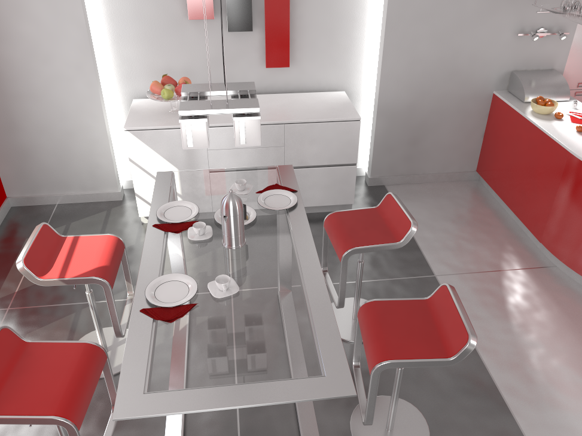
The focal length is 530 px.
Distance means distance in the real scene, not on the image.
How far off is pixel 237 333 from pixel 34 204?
11.2 feet

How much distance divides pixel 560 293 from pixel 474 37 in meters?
2.16

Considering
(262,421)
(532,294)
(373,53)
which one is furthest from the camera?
(373,53)

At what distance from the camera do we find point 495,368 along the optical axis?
10.4 ft

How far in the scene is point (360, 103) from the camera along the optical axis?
480 centimetres

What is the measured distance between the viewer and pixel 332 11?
14.2 ft

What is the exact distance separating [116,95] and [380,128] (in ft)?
7.52

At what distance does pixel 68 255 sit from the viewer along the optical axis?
2845mm

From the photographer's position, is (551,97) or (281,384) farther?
(551,97)

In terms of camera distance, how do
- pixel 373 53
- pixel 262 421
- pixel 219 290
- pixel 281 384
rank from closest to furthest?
pixel 281 384 < pixel 219 290 < pixel 262 421 < pixel 373 53

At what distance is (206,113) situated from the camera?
1.97 meters

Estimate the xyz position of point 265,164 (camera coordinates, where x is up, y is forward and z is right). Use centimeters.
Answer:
(43, 425, -21)

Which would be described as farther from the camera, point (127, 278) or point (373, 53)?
point (373, 53)

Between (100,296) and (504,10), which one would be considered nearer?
(100,296)

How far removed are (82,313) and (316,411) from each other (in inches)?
67.4

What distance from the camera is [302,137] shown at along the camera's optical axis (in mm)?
4162

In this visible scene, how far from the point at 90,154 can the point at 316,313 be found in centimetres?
315

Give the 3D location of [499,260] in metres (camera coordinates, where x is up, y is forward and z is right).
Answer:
(-0.32, 4.05, 1.59)

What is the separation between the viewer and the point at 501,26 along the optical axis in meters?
4.37

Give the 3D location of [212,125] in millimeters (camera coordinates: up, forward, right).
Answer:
(696, 4018, -593)

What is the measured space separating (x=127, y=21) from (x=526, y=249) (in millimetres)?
3621

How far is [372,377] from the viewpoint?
89.8 inches

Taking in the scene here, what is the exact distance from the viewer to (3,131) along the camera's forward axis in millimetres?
4315
